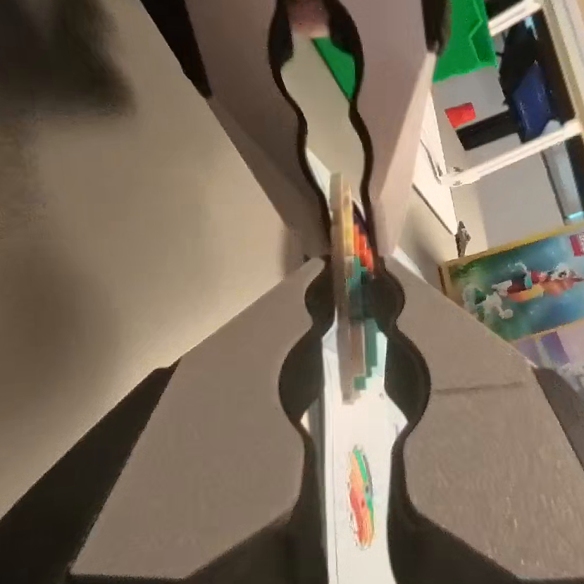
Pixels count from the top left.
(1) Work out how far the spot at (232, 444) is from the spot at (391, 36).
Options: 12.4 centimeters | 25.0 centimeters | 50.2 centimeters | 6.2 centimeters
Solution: 12.4 centimeters
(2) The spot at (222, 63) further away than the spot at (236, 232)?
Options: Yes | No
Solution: No
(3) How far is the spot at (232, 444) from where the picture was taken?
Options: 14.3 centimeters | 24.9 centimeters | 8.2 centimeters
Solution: 8.2 centimeters
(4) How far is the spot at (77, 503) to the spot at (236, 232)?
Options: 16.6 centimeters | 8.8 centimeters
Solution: 16.6 centimeters
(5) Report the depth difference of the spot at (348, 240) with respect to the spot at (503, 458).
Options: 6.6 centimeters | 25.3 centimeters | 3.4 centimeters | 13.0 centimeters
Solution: 6.6 centimeters
